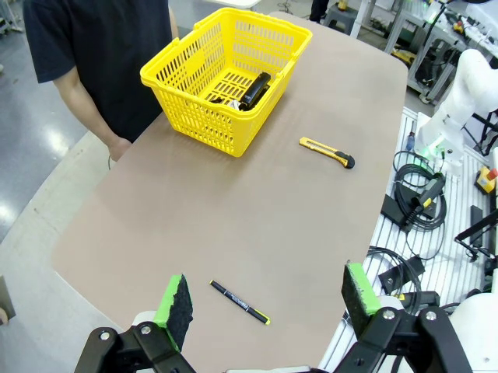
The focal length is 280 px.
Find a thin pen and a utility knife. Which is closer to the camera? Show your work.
Thin pen: pixel (239, 301), depth ≈ 48.8 cm
Utility knife: pixel (327, 152), depth ≈ 65.6 cm
Depths: 48.8 < 65.6
Closer to the camera: thin pen
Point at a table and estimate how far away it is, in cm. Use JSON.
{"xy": [234, 210], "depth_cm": 58.1}
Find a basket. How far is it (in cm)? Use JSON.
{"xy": [222, 76], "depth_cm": 75.8}
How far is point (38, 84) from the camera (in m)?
2.02
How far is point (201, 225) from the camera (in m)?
0.56
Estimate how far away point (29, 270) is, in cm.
126.7
